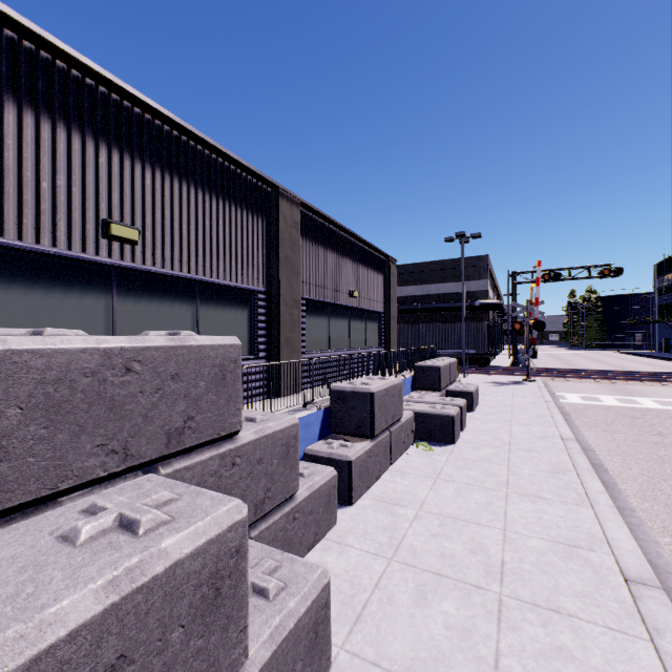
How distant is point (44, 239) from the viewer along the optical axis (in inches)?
164

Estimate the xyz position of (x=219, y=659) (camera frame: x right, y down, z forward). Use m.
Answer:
(-0.62, 1.74, 1.81)

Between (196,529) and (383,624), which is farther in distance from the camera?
(383,624)

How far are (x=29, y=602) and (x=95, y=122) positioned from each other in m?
5.70

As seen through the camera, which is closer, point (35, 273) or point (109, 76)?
point (35, 273)

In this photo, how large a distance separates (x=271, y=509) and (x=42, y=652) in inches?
110

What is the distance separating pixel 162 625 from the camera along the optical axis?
1.52 meters

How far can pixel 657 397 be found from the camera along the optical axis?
54.9 ft

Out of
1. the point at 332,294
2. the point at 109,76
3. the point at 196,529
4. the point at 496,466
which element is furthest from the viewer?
the point at 332,294

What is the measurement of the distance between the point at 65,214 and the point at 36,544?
4.31 m

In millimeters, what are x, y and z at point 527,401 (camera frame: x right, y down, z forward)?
(8310, 2846, 14570)

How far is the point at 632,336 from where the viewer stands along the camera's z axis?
2876 inches

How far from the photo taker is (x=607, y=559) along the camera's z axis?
4230mm

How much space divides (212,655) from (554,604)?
11.8 ft

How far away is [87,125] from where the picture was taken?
4.61 meters

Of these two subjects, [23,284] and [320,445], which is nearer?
[23,284]

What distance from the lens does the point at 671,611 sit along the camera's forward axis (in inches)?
133

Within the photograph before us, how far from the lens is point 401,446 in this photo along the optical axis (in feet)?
26.3

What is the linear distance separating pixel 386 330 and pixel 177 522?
1370 centimetres

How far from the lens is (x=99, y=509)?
187 centimetres

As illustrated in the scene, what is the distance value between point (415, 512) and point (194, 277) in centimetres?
552

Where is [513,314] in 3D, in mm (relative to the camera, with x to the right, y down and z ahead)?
(11546, -1396, 21797)

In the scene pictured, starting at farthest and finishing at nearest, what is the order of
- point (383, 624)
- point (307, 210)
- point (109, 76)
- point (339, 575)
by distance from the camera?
1. point (307, 210)
2. point (109, 76)
3. point (339, 575)
4. point (383, 624)
